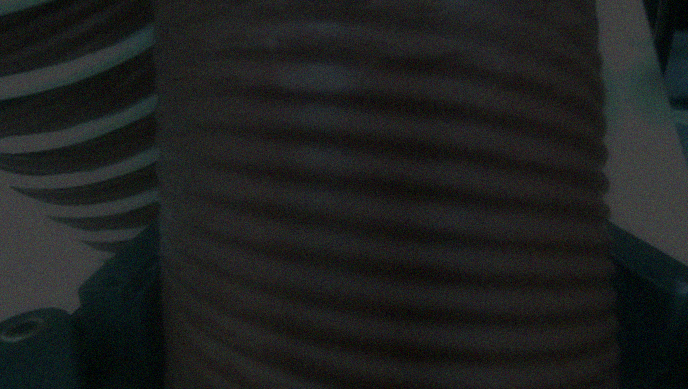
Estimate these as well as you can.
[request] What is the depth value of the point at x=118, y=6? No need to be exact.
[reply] 8 cm
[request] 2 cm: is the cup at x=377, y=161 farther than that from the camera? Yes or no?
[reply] yes
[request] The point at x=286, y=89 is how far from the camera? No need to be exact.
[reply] 5 cm
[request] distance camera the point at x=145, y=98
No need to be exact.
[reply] 10 cm
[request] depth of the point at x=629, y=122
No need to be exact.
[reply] 24 cm
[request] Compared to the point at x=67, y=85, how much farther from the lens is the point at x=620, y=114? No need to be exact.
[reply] 16 cm
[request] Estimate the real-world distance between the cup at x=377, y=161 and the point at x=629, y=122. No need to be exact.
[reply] 26 cm
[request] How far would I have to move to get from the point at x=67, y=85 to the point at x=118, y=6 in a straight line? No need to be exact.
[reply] 2 cm
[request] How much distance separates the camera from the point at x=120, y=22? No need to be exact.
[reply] 8 cm
